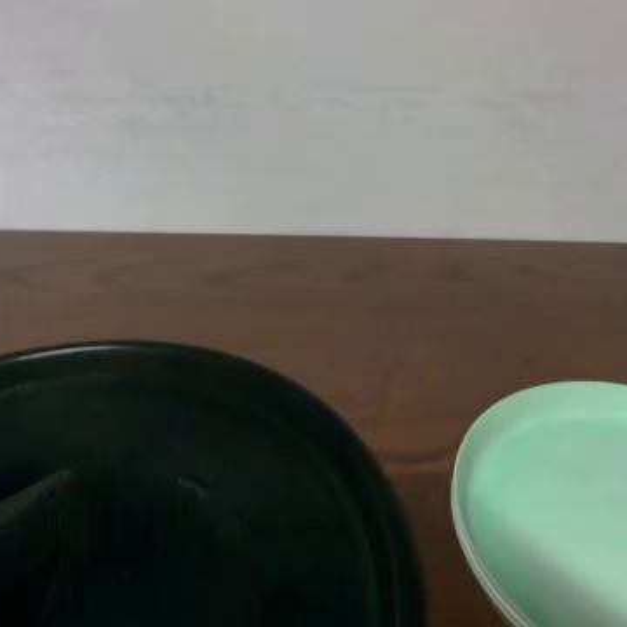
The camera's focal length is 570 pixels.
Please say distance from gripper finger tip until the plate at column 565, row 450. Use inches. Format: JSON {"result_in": 10.4}
